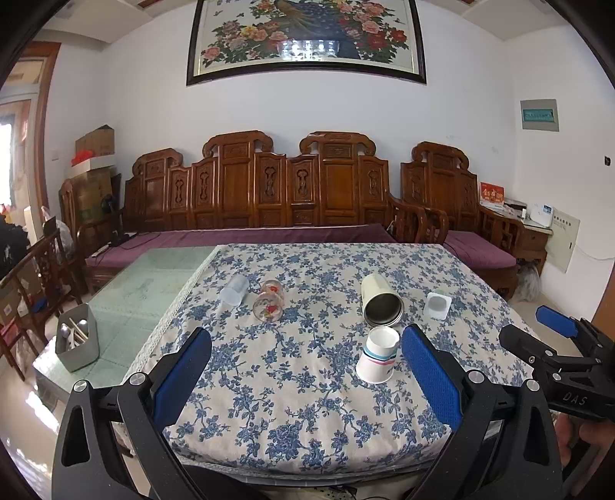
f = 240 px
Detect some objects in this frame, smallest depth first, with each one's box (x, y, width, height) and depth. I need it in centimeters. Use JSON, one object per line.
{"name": "white paper cup", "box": [356, 326, 43, 58], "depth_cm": 34.7}
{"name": "white paper cup", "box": [361, 273, 43, 54], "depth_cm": 52.1}
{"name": "clear plastic cup", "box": [219, 274, 30, 33], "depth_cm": 56.3}
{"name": "wooden chair", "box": [385, 194, 63, 50], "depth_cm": 118.8}
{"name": "wooden sofa", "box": [401, 142, 122, 158], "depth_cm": 147.4}
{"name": "wooden sofa", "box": [77, 131, 369, 158], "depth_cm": 153.5}

